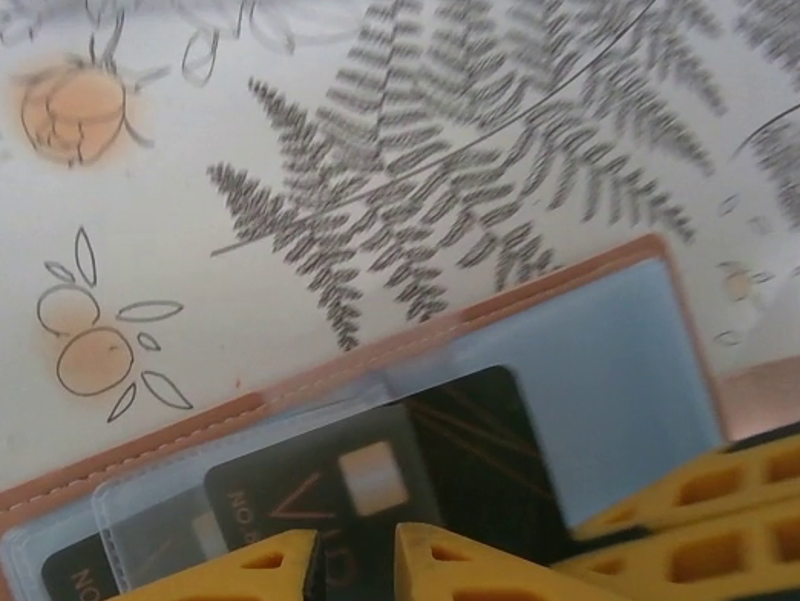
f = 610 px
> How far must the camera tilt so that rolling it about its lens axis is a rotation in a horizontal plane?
25°.
